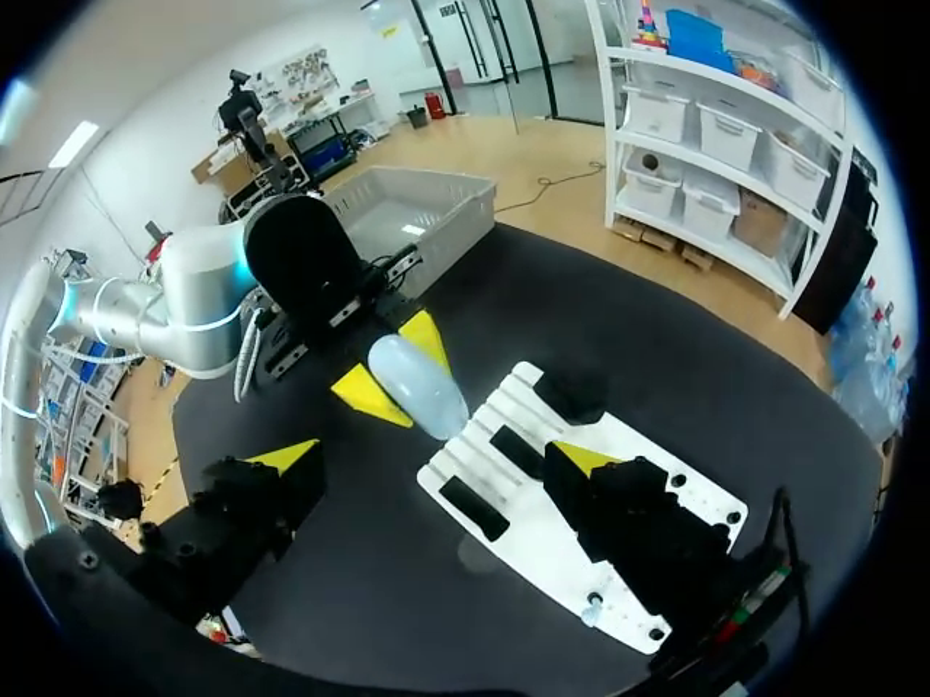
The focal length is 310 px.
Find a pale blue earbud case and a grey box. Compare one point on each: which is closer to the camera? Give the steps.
Pale blue earbud case: at (419, 389), depth ≈ 12.3 cm
Grey box: at (400, 218), depth ≈ 55.0 cm
Comparison: 12.3 < 55.0
Closer to the camera: pale blue earbud case
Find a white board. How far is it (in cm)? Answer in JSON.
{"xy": [538, 552], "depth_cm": 19.7}
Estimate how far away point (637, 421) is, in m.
0.239
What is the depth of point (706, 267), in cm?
107.9
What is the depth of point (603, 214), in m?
1.515
